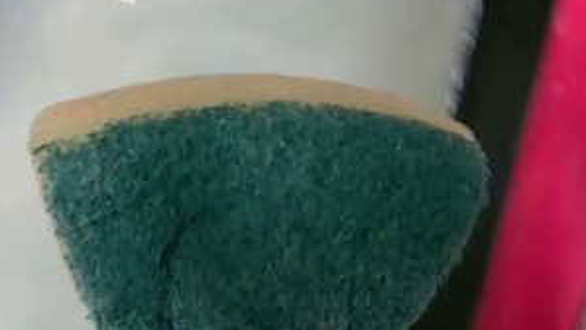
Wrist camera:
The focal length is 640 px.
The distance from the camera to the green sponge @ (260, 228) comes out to 0.086 m.
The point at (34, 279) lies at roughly 0.204 m from the camera.
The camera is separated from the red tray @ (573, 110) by 0.237 m.
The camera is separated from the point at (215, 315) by 0.086 m.
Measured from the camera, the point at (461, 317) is 0.194 m away.
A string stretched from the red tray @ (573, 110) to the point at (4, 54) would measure 0.198 m.
